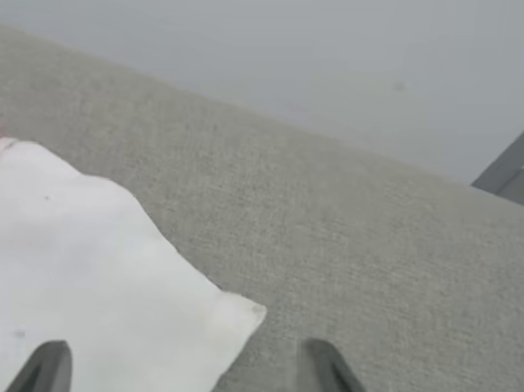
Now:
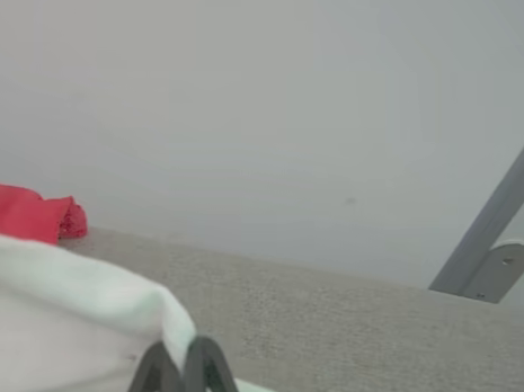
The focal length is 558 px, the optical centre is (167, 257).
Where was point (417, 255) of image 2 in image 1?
[456, 161]
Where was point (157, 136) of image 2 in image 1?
out of view
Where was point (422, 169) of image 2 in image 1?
[489, 62]
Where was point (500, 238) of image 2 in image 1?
out of view
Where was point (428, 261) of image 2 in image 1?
[466, 170]
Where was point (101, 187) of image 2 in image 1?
[132, 38]
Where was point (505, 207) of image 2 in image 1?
out of view
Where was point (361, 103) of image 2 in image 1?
out of view
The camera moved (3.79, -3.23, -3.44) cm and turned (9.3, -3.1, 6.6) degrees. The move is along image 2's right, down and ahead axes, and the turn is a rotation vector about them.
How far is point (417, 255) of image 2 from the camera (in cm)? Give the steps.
Match in image 1: (456, 161)
Lens distortion: small
Without the rotation = (456, 161) rotated by (-9.3, 3.1, -6.6) degrees = (481, 216)
Shift in x = 481 - 417 = 64 px
Pixels from centre = 481 - 167 = 314 px
Depth = (focal length · move right - pixels from centre · move ahead) / shift = (558 · 3.79 - 314 · (-3.44)) / 64 = (2114.82 - (-1080.16)) / 64 = 3194.98 / 64 = 49.9 cm
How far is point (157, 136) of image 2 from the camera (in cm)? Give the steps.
Match in image 1: out of view, so can't triangulate
Depth ≈ 43.3 cm
